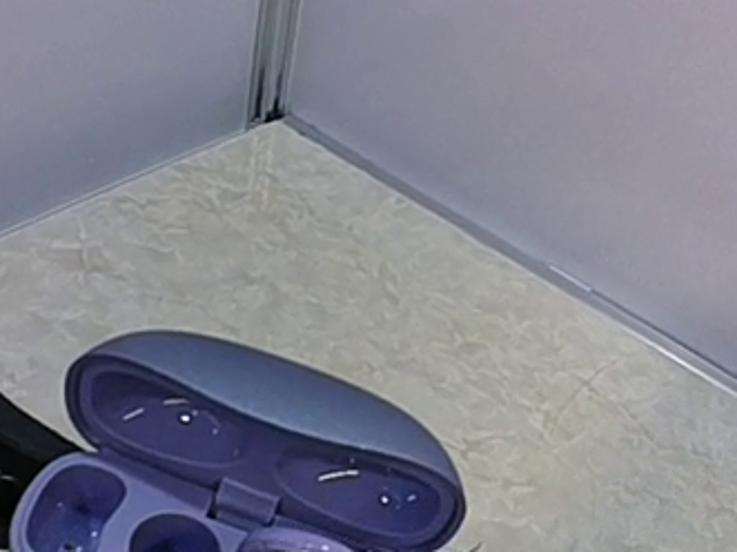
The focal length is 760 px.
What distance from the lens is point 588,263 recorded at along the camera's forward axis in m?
0.672

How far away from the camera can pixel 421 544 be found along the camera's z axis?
113mm

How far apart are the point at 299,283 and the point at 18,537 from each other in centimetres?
51.2

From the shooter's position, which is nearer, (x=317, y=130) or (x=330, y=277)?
(x=330, y=277)

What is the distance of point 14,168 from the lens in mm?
617

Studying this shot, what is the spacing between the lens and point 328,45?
0.758 metres

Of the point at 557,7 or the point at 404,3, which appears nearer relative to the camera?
the point at 557,7

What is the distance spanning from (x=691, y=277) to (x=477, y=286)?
0.186 m

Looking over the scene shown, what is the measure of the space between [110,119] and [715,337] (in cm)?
58.9

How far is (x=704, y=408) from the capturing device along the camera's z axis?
0.572 meters

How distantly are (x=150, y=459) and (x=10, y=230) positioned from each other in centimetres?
61.6

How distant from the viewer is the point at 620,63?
22.57 inches

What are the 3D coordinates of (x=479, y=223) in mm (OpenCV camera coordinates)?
(108, -50, 735)

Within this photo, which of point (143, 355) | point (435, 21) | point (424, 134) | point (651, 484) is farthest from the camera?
point (424, 134)

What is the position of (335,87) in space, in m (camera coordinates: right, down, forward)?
(-0.035, -0.196, 0.778)

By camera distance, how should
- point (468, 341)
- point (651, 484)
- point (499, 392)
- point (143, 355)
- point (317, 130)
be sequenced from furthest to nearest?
1. point (317, 130)
2. point (468, 341)
3. point (499, 392)
4. point (651, 484)
5. point (143, 355)

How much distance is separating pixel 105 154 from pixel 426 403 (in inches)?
15.65

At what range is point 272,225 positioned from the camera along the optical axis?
0.660 meters

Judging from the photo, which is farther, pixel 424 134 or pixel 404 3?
pixel 424 134

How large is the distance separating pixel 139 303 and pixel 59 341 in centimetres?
7.1

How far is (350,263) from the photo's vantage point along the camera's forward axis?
25.27 inches

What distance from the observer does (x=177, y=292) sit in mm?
576

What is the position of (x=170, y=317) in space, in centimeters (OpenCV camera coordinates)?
(-14.7, 3.2, 55.4)
